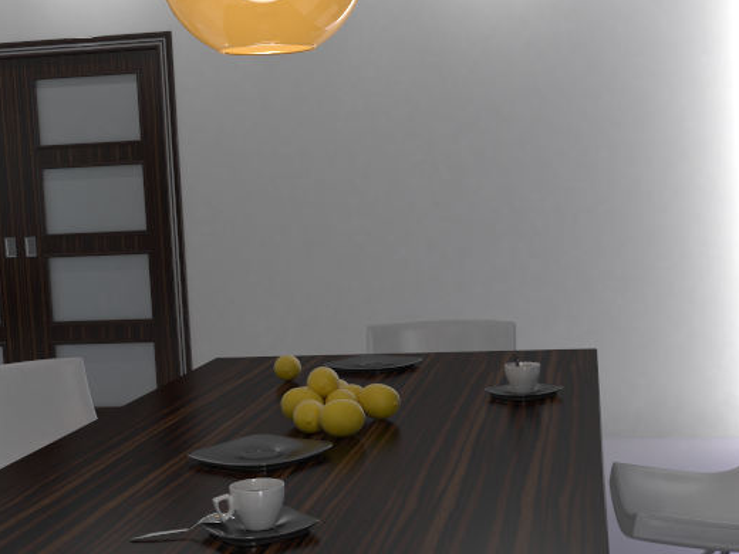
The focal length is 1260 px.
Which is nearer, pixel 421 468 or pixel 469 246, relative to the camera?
pixel 421 468

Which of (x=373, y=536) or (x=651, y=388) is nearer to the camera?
(x=373, y=536)

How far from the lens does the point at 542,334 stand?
19.8 feet

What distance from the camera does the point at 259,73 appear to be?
616cm

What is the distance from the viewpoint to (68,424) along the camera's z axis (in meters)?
3.73

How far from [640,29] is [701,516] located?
3367mm

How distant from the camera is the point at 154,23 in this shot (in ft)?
20.4

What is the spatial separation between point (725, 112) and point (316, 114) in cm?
192

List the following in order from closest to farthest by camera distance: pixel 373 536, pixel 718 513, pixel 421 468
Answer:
pixel 373 536 → pixel 421 468 → pixel 718 513

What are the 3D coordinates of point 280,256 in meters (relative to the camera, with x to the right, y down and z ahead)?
(-0.44, -0.10, 6.21)

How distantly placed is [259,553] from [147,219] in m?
4.73

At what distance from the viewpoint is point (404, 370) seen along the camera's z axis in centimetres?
335

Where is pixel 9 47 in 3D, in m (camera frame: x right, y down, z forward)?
(-1.81, -1.15, 6.35)

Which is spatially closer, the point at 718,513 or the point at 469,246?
the point at 718,513

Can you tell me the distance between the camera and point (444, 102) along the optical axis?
601cm

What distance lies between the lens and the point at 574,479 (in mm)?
2081

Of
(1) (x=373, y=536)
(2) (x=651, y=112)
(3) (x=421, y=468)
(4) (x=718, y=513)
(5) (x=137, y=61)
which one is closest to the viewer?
(1) (x=373, y=536)

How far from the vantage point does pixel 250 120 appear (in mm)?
6184

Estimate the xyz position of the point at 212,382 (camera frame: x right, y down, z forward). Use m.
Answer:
(-0.41, 0.28, 3.29)

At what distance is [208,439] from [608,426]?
12.4 ft

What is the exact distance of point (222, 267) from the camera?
6269 mm

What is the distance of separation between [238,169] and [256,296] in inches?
24.8

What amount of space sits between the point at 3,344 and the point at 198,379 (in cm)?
348
